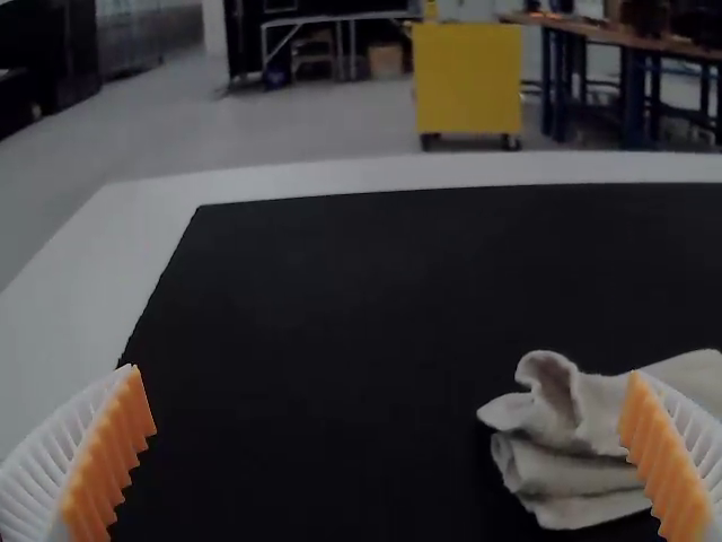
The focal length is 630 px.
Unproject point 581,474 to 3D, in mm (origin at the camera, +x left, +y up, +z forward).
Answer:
(-118, -118, 351)

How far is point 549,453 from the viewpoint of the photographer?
1.215 feet

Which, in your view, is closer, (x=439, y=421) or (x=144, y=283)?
(x=439, y=421)

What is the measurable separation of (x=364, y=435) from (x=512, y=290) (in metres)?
0.246

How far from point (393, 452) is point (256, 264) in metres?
0.339

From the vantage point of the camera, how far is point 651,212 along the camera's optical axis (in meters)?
0.789

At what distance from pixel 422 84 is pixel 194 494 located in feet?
10.807

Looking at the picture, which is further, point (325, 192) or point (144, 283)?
point (325, 192)

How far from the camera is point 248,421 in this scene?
43.2 centimetres

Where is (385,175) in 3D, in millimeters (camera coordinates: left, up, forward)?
(6, 164, 953)

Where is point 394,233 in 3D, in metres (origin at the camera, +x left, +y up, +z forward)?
(-0.006, 0.058, 0.739)

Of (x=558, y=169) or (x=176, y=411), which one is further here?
(x=558, y=169)

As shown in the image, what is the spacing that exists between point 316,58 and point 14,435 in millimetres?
5936

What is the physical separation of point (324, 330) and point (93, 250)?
1.300ft

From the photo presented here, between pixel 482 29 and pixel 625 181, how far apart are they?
8.574 ft

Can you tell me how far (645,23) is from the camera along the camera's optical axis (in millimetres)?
2723

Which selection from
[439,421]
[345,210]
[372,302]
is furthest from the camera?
[345,210]

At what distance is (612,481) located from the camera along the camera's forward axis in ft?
1.126

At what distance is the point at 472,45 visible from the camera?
325.3 cm

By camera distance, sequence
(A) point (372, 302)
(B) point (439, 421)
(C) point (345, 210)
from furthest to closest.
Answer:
(C) point (345, 210), (A) point (372, 302), (B) point (439, 421)

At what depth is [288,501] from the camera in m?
0.356

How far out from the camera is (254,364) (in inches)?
19.58

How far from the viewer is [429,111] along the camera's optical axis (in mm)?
3462
